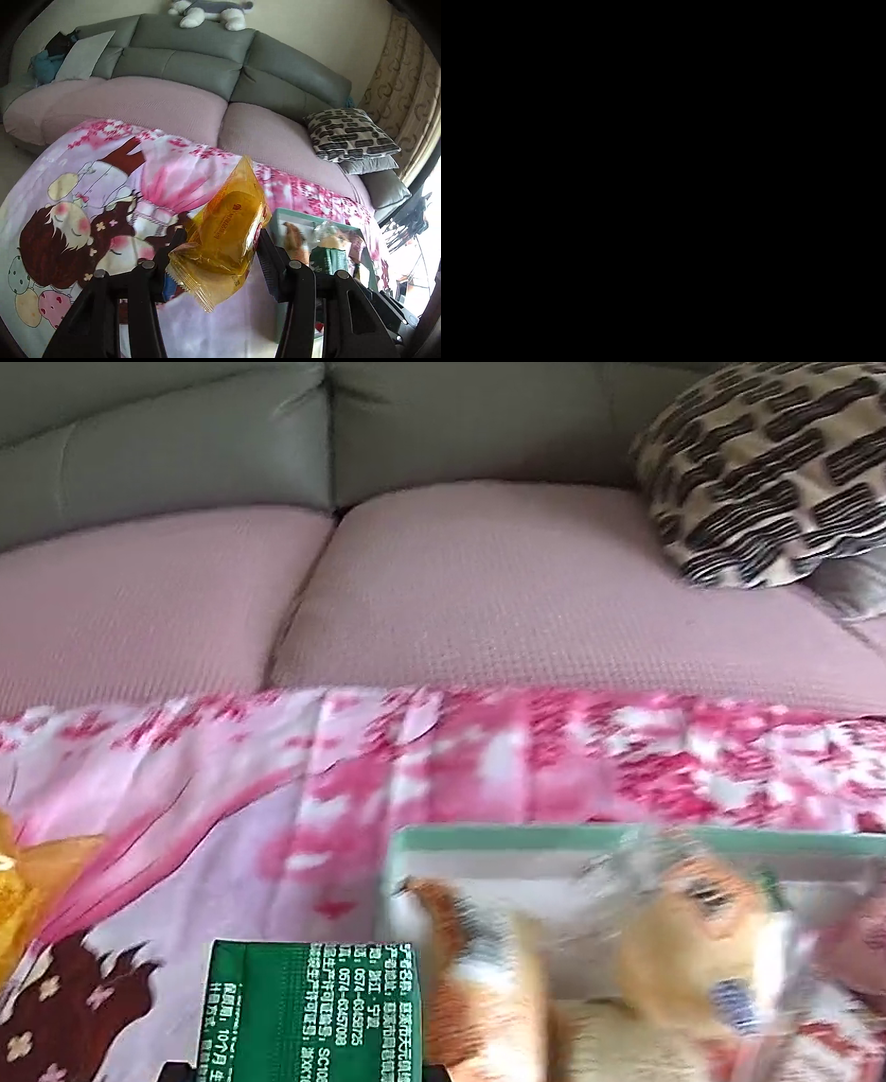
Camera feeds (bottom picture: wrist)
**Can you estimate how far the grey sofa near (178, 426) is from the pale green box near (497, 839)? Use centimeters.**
approximately 89.7 cm

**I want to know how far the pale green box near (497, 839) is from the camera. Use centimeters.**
approximately 27.9 cm

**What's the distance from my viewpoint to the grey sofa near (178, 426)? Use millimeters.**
approximately 886 mm

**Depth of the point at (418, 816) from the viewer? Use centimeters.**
approximately 31.8 cm

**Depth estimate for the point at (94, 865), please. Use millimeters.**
approximately 297 mm

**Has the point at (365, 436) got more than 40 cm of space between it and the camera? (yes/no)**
yes

